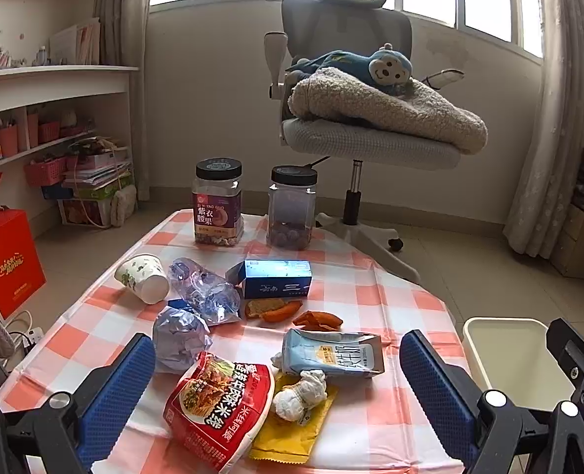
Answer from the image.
the paper cup at (142, 277) ↔ the point at (508, 153) distance = 69.1 inches
the paper cup at (142, 277)-the crumpled silver wrapper at (179, 337) closer to camera = the crumpled silver wrapper
the blue box at (277, 278) depth value = 18.1 inches
the yellow wrapper at (295, 429) depth estimate = 10.7 inches
distance camera to the red snack bag at (221, 409) = 9.6 inches
closer one (the white crumpled tissue at (299, 394), the office chair at (362, 141)) = the white crumpled tissue
